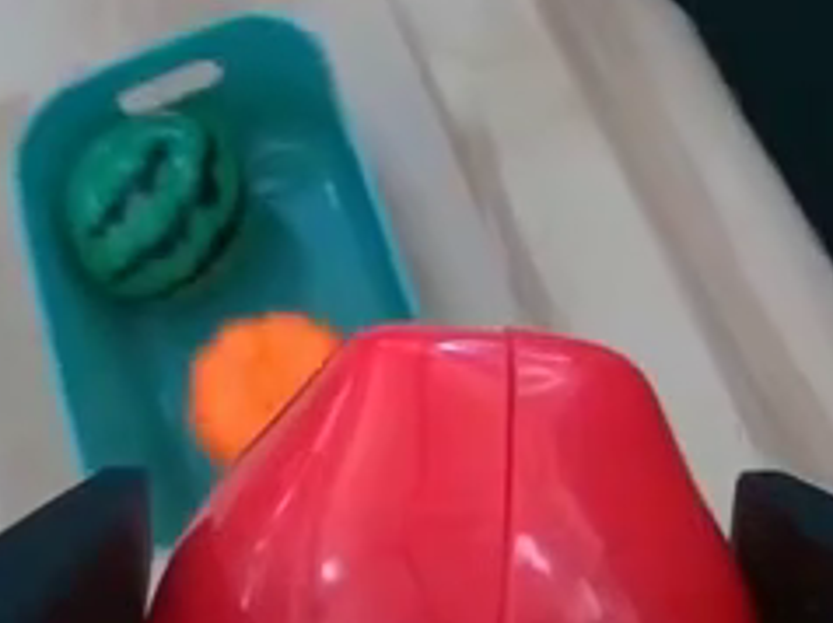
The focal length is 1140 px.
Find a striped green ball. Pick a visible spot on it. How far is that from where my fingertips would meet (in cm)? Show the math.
Where the fingertips would meet: at (464, 534), depth ≈ 11.0 cm
Striped green ball: at (159, 197), depth ≈ 32.6 cm
Ahead = object depth − fingertip depth = 32.6 − 11.0 = 21.6 cm
Right of the fingertips ≈ -6.8 cm
Down from the fingertips ≈ -5.9 cm
Total distance = √(ahead² + right² + down²) = √(21.6² + (-6.8)² + (-5.9)²) = 23.4 cm
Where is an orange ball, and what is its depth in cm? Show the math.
Pixel: (267, 348)
Edges: (193, 429), (307, 315)
Size in the image = √((307 − 193)² + (429 − 315)²) = 161 px
Real size ≈ 4.6 cm
Distance from the camera = focal length × real size / size in the image = 1140 × 4.6 / 161 = 32.6 cm
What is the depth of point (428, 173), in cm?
37.5
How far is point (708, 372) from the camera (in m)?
0.34
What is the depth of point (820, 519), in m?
0.09
